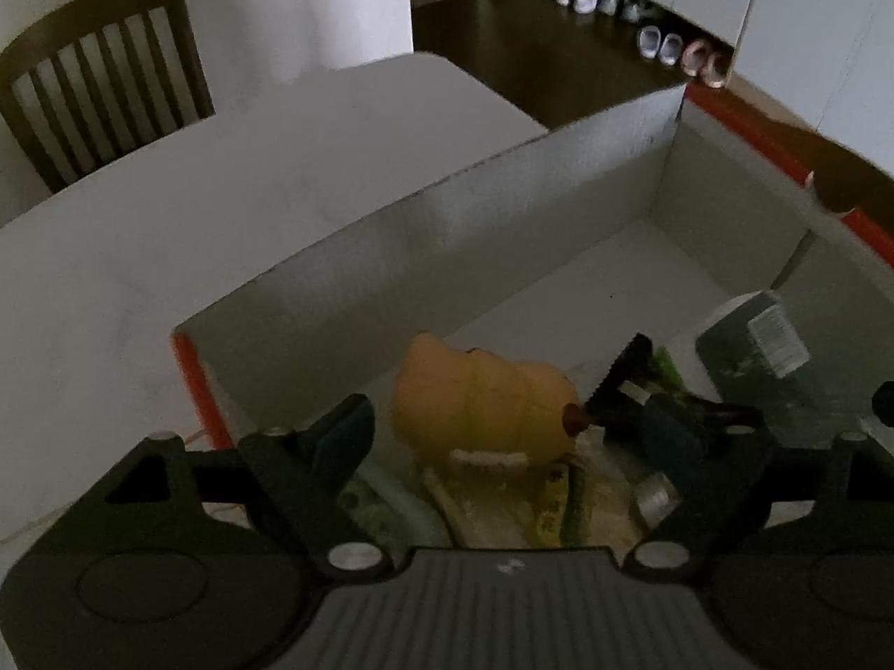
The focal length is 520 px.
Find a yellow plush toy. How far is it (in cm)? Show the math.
Location: (477, 399)
Edges: (395, 388), (565, 432)
Apparent size = √((565 − 395)² + (432 − 388)²) = 176 px
Actual size ≈ 6.7 cm
Distance = focal length × actual size / apparent size = 520 × 6.7 / 176 = 19.8 cm
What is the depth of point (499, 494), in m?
0.205
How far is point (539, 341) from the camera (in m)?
0.286
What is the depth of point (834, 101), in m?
1.449
